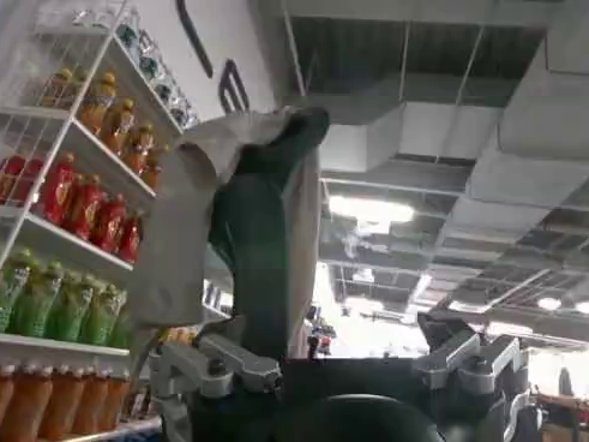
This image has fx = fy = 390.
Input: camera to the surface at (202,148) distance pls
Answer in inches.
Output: Around 15.1 in
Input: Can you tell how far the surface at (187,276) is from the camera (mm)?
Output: Around 359 mm
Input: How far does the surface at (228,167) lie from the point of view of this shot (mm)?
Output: Around 392 mm
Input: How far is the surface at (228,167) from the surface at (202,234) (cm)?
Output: Around 7.2 cm
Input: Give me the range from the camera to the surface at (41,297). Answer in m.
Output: Around 0.742 m
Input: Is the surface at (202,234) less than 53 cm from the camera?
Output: Yes
